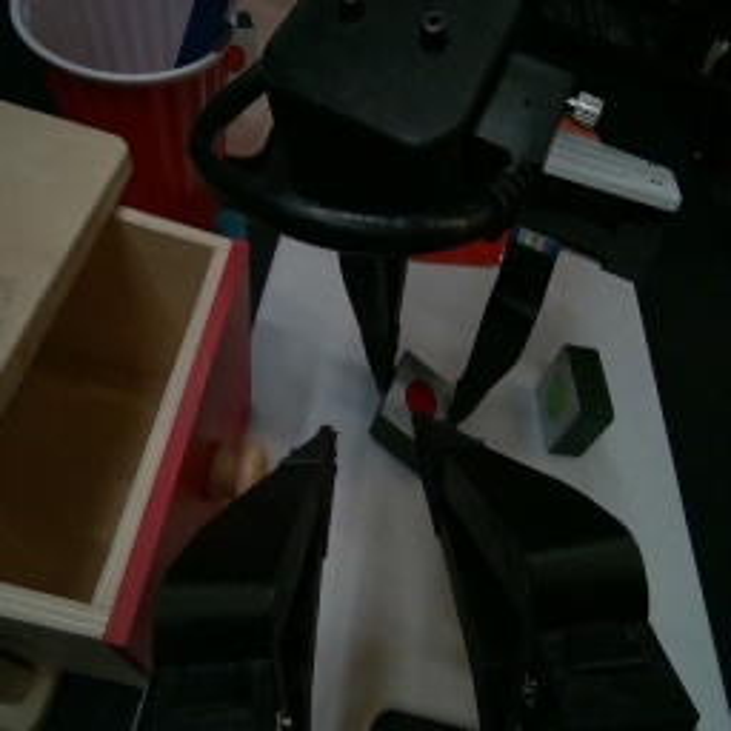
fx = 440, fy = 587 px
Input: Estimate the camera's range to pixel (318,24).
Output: 0.119 meters
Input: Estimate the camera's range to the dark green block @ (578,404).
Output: 0.237 meters
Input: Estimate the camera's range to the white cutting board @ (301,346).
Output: 0.269 meters
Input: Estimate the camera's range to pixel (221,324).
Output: 0.155 meters
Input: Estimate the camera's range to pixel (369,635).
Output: 0.206 meters
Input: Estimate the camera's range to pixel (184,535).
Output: 0.145 meters
